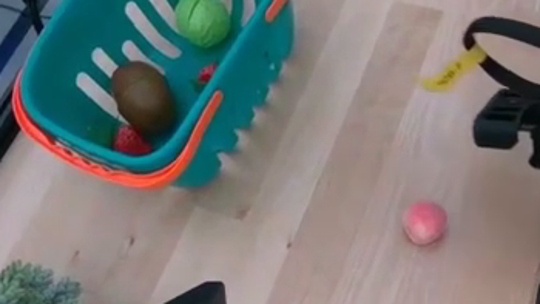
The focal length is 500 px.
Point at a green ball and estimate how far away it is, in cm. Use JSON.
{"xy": [201, 10], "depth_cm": 44.6}
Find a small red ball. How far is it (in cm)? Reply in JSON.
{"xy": [423, 222], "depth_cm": 37.4}
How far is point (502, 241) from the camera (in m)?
0.386
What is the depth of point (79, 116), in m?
0.419
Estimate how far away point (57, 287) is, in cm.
34.6
